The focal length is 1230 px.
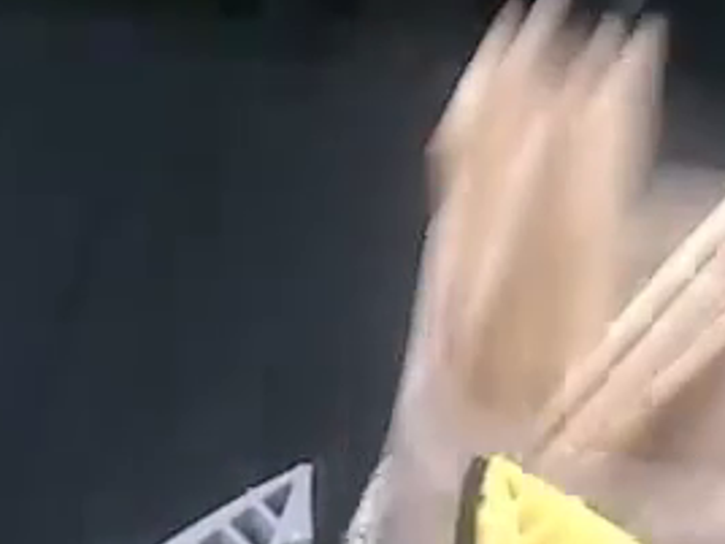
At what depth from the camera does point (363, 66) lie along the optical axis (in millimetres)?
501

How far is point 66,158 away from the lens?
17.47 inches

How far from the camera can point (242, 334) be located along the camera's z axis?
16.09 inches

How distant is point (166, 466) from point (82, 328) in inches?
2.25

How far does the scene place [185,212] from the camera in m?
0.44

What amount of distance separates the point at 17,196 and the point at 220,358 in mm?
94

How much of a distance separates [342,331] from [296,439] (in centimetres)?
4.5

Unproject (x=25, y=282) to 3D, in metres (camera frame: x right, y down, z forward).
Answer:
(-0.109, 0.003, 0.408)

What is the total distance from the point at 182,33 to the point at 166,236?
0.355ft

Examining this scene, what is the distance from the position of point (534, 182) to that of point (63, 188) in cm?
22.1

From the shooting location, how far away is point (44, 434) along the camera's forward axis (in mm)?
375

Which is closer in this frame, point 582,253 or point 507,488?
point 507,488

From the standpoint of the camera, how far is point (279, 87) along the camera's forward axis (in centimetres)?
48.6

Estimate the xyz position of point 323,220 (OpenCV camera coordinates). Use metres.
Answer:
(-0.014, -0.019, 0.446)

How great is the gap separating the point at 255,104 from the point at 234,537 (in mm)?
375

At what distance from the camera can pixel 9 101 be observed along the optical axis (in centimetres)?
45.7

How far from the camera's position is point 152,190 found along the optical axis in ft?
1.45

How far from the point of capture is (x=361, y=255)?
43.7 cm

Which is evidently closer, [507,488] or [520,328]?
[507,488]

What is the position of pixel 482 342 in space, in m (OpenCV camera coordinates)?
(0.027, 0.016, 0.271)
